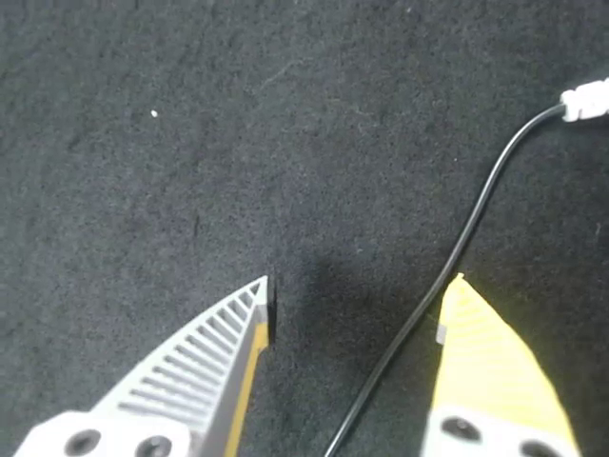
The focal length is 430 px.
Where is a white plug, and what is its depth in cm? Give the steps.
Location: (584, 100)
Opposite edges: (583, 85), (589, 119)
Apparent span = √((589 - 583)² + (119 - 85)²) = 35 px
True span ≈ 1.0 cm
Distance from the camera = focal length · true span / apparent span = 430 · 1.0 / 35 = 12.3 cm
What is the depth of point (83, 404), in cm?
15.2
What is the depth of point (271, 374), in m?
0.143
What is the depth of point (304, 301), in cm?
14.2
